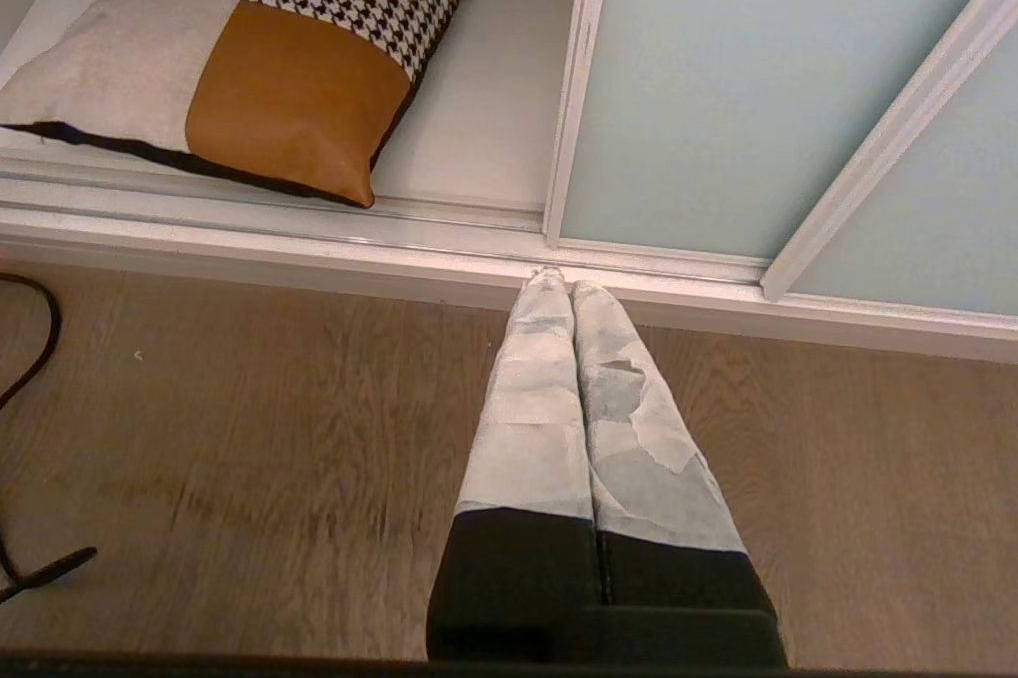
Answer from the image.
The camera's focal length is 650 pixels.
How broad is the rust fabric?
1: 54.4 cm 2: 32.7 cm 3: 19.6 cm
Answer: 3
So how far is the rust fabric @ 301,90 from the cushion @ 235,72?
1: 3.4 cm 2: 7.4 cm
Answer: 2
From where this photo was taken, how far away is the rust fabric?
1: 140.7 cm 2: 66.0 cm
Answer: 2
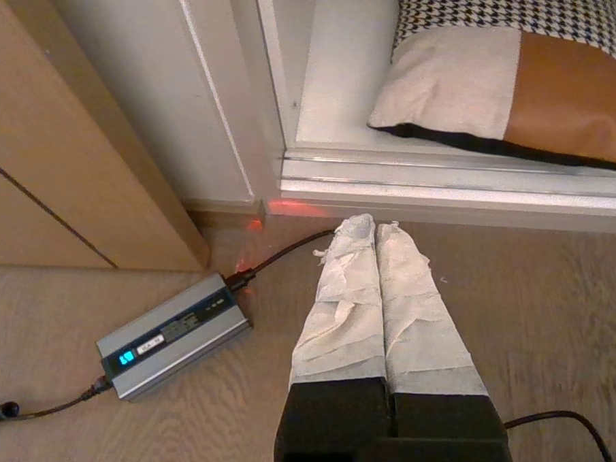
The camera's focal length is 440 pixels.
How broad is the grey power box?
1: 10.2 cm 2: 78.4 cm 3: 39.7 cm 4: 20.1 cm
Answer: 1
So how far is the grey power box @ 199,320 from the cushion @ 504,86?
1: 97.5 cm 2: 58.4 cm 3: 35.0 cm 4: 21.0 cm
Answer: 2
From where this photo was taken, how far away is the cushion?
1: 15.5 cm 2: 25.2 cm 3: 40.9 cm 4: 66.4 cm
Answer: 4
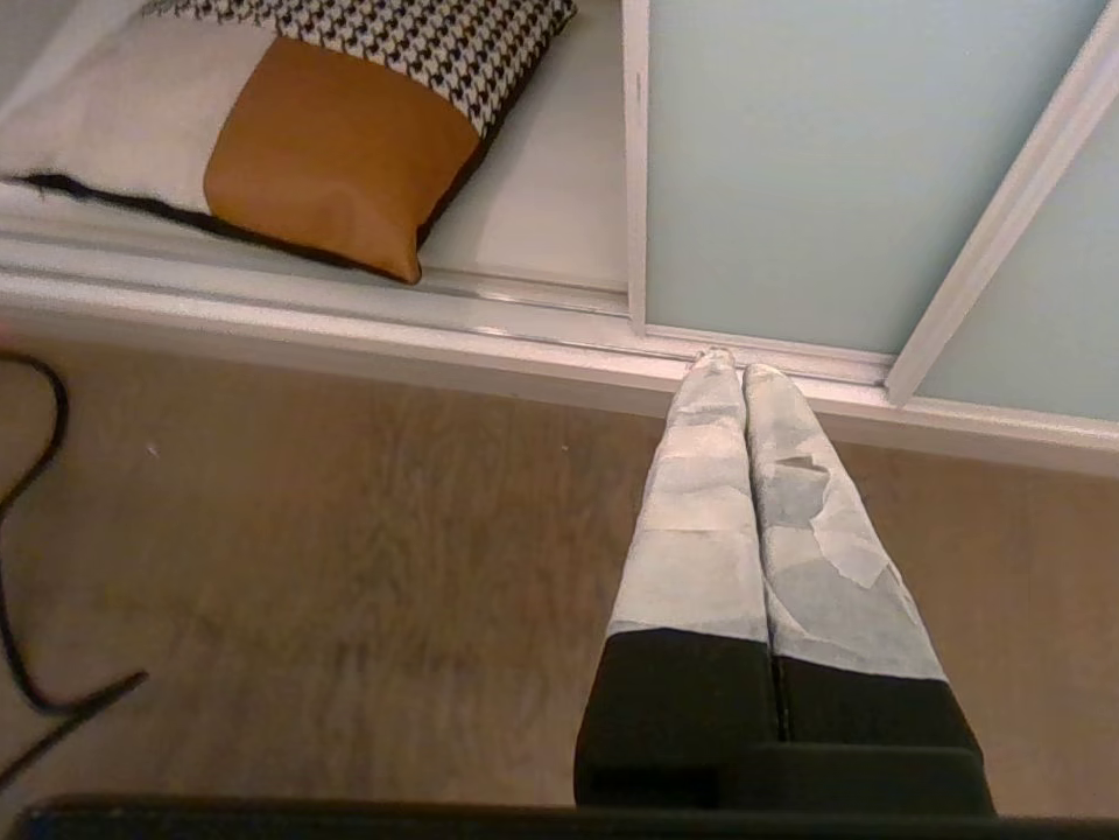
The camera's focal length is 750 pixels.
So how far is the cushion @ 283,120 from the rust fabric @ 345,147?
1: 10.2 cm 2: 6.4 cm
Answer: 2
From where this photo was taken, how far away is the cushion?
1: 18.9 cm 2: 66.0 cm 3: 123.1 cm 4: 35.3 cm
Answer: 2
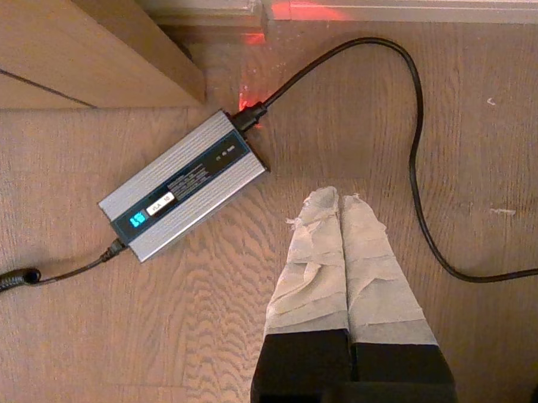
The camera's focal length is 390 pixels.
From where this photo was taken, how far away is the grey power box?
1: 24.3 cm 2: 106.0 cm 3: 50.8 cm
Answer: 3
